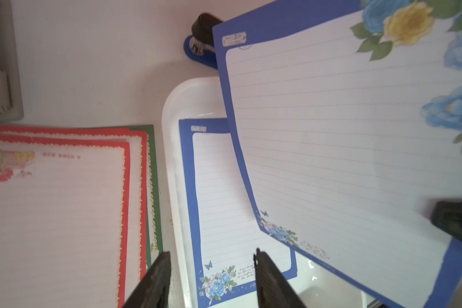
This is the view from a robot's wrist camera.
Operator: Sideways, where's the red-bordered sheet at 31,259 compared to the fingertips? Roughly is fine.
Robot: Left: 20 centimetres
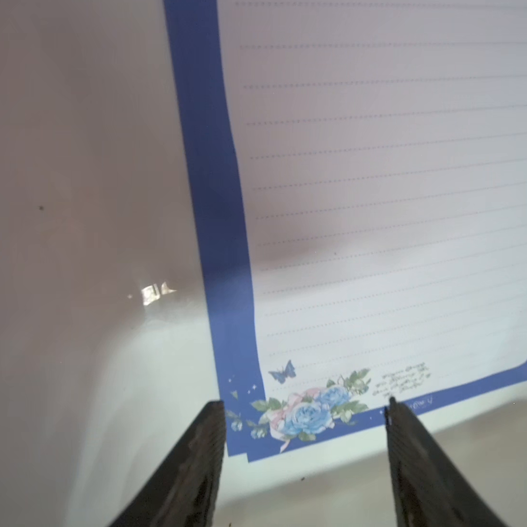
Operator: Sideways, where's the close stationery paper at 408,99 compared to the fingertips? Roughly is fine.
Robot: Right: 3 centimetres
